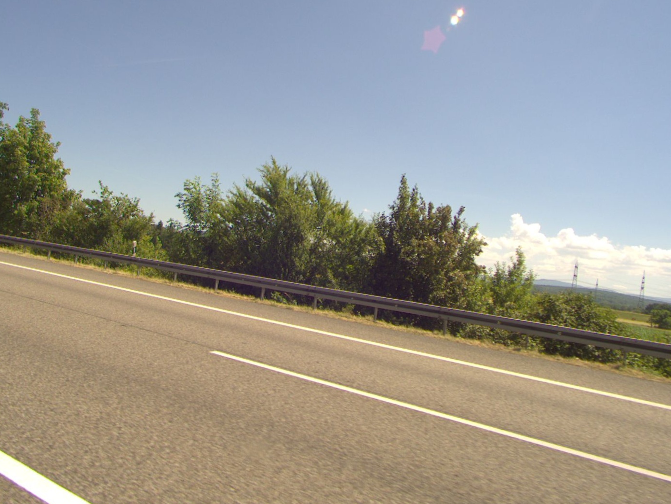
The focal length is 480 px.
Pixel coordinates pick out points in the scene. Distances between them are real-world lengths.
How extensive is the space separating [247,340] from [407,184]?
10.0 meters

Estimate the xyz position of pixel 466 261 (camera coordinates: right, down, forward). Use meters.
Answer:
(4.44, 0.31, 16.67)

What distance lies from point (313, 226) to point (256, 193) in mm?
3274

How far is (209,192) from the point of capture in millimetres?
20868

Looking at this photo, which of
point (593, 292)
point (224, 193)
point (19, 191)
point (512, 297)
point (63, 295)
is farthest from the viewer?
point (19, 191)

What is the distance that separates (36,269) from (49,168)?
1497cm

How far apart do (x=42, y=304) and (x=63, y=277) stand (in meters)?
6.32

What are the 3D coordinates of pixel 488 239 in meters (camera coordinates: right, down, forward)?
(5.35, -0.43, 17.25)

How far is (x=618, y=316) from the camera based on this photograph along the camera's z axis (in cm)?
1441

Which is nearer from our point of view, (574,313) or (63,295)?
(63,295)

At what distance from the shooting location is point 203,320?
9731mm

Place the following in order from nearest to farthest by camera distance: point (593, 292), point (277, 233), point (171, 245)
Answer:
1. point (593, 292)
2. point (277, 233)
3. point (171, 245)

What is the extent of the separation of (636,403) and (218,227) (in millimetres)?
15716

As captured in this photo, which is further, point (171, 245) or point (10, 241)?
point (10, 241)

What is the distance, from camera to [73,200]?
26018 millimetres

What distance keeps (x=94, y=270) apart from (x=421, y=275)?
12676 mm

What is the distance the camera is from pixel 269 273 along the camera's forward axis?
715 inches

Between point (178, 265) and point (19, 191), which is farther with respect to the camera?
point (19, 191)

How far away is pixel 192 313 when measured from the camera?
414 inches

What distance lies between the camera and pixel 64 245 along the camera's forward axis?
24390mm

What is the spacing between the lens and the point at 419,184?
56.2ft

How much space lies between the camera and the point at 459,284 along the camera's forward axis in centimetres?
1509

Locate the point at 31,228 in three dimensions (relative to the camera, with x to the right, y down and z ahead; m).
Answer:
(-17.91, -1.35, 26.68)
